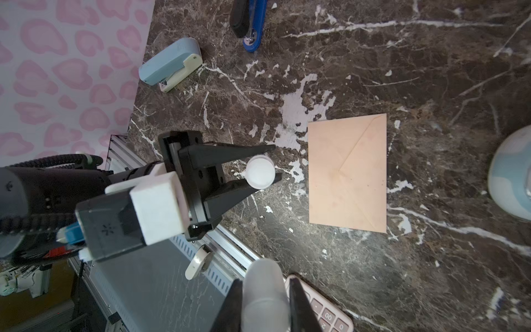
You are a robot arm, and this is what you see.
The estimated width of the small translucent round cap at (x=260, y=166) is two centimetres.
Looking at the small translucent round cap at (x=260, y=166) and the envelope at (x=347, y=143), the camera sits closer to the small translucent round cap.
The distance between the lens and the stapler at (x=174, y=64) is forty centimetres.
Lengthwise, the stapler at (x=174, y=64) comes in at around fifteen centimetres.
